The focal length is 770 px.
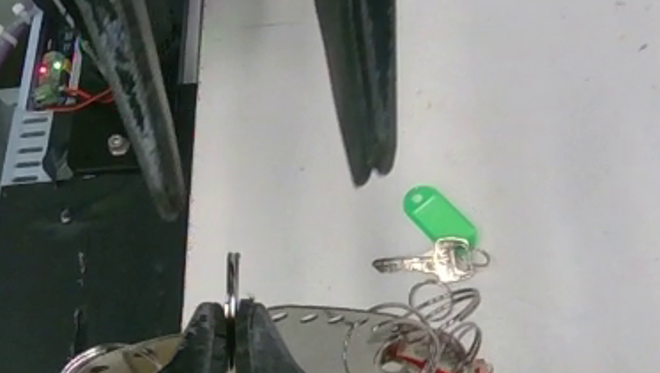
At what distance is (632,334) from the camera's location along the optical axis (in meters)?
0.394

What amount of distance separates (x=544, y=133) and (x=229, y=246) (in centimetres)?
19.1

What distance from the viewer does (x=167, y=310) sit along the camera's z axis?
42.1 centimetres

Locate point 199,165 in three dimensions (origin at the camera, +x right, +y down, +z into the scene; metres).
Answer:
(-0.081, -0.013, 0.464)

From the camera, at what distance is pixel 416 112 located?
469 millimetres

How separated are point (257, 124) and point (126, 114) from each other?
0.339 meters

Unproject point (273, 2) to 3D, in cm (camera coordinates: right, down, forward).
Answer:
(-4.0, -12.4, 52.3)

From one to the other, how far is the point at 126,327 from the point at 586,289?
0.810ft

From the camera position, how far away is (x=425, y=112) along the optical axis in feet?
1.539

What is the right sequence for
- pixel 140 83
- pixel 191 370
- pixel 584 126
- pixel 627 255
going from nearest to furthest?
pixel 191 370, pixel 140 83, pixel 627 255, pixel 584 126

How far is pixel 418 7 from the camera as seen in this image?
20.02 inches

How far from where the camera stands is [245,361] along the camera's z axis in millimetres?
110

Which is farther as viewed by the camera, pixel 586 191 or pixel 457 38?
pixel 457 38

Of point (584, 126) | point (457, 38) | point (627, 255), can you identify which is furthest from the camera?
point (457, 38)

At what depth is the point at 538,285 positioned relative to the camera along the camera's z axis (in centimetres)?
41.1

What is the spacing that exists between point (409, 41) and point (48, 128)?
0.787ft

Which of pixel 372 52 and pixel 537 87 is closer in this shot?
pixel 372 52

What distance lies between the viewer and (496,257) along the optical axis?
0.420 metres

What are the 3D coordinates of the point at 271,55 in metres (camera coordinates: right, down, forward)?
(-0.039, -0.085, 0.501)

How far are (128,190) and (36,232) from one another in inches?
2.44

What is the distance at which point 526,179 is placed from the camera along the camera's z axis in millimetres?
441

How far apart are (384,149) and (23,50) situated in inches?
17.85
